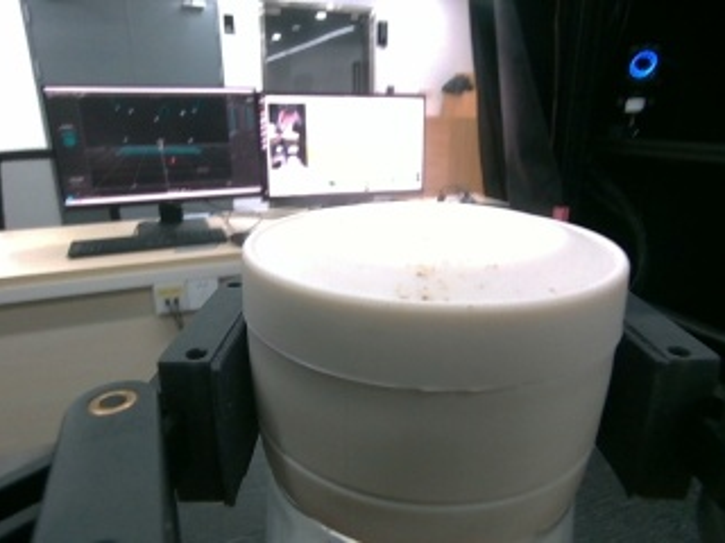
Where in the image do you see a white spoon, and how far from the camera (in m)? no white spoon in view
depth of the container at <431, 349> about 0.06 m
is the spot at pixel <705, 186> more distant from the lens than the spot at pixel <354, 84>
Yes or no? no
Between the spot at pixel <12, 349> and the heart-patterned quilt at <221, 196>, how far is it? can't see any heart-patterned quilt
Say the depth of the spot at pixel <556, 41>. about 1.30 m
